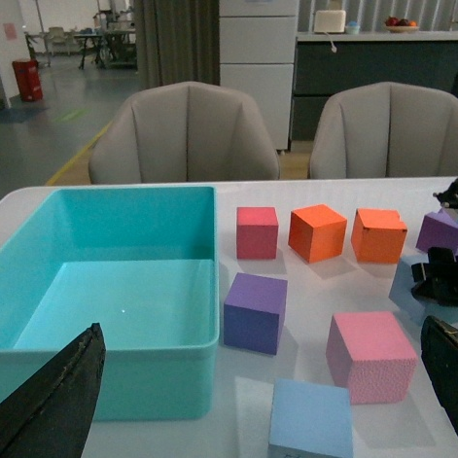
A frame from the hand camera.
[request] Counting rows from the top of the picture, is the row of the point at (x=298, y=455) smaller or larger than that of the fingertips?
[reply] larger
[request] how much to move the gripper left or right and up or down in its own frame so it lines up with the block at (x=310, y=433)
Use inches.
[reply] 2.3 inches right and 7.4 inches down
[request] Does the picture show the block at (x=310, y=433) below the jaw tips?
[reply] yes
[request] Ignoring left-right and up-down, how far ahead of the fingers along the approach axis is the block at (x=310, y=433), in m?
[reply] around 0.092 meters
